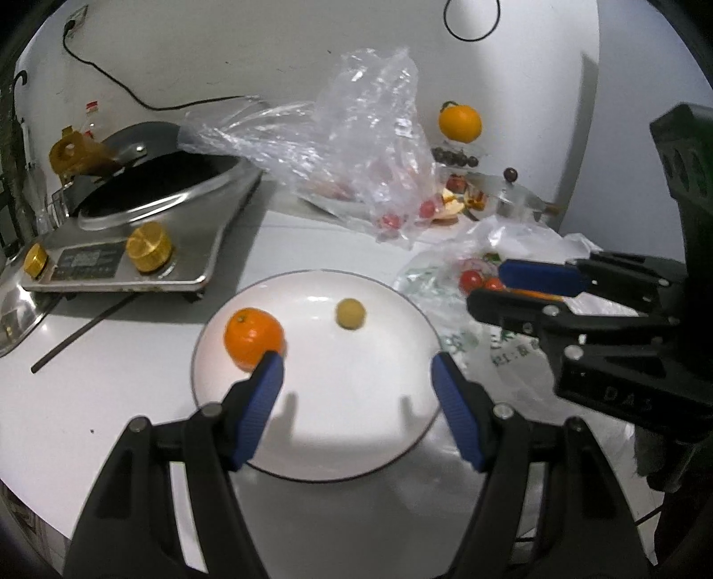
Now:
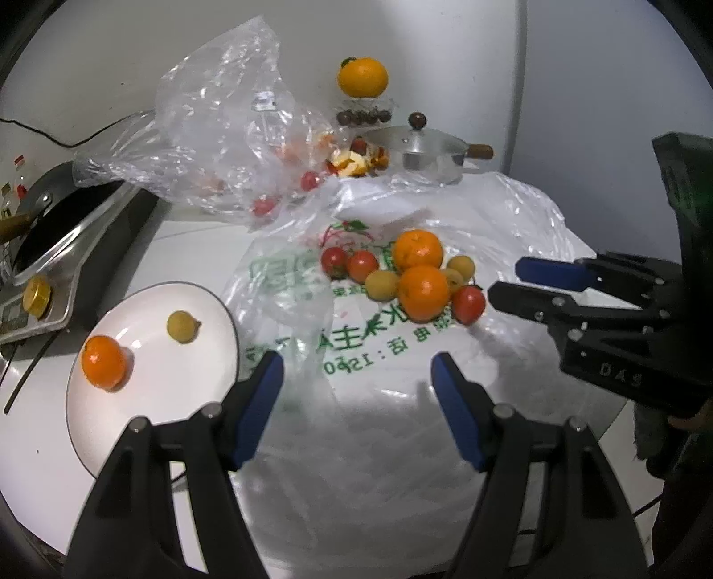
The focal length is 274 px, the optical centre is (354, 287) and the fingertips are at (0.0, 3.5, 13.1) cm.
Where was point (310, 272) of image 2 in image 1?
[448, 287]
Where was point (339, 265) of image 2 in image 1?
[477, 285]
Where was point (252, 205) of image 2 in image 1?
[380, 219]
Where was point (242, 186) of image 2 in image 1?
[377, 199]
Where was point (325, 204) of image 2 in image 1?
[480, 235]
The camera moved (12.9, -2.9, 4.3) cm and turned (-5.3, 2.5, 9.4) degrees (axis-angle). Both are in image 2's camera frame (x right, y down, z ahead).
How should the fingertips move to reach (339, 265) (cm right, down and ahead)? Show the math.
In image 1: (477, 285)
Lens distortion: too large to triangulate
Depth by eye ≈ 23.3 cm
Right of the camera = (x − centre x) × depth ÷ focal length = (339 − 354) × 23.3 ÷ 274 = -1.3 cm
Down from the camera = (y − centre y) × depth ÷ focal length = (265 − 287) × 23.3 ÷ 274 = -1.9 cm
Offset = (right, down, depth) − fingertips = (-1.3, -1.9, 23.3) − (0.0, 3.5, 13.1) = (-1.3, -5.4, 10.2) cm
Between the fingers? no
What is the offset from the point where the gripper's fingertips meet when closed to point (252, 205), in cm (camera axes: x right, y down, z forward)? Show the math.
In image 1: (380, 219)
Lens distortion: too large to triangulate
Depth by eye ≈ 30.9 cm
Right of the camera ≈ -12.6 cm
Down from the camera ≈ -10.0 cm
Offset = (right, down, depth) − fingertips = (-12.6, -10.0, 30.9) − (0.0, 3.5, 13.1) = (-12.6, -13.5, 17.8) cm
Between the fingers? no
